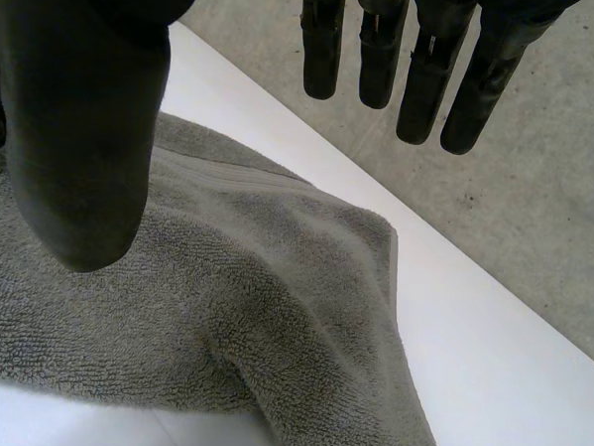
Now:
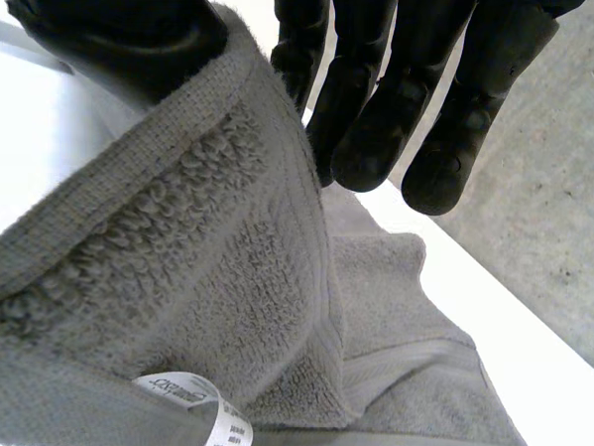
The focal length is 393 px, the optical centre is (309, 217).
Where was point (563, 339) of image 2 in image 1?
[470, 256]
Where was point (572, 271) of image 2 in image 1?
[475, 196]
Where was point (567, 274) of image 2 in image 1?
[471, 199]
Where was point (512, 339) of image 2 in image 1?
[423, 266]
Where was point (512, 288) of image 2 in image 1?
[425, 216]
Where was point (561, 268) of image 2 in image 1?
[466, 194]
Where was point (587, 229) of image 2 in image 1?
[486, 156]
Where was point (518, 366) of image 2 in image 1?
[427, 291]
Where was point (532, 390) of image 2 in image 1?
[438, 311]
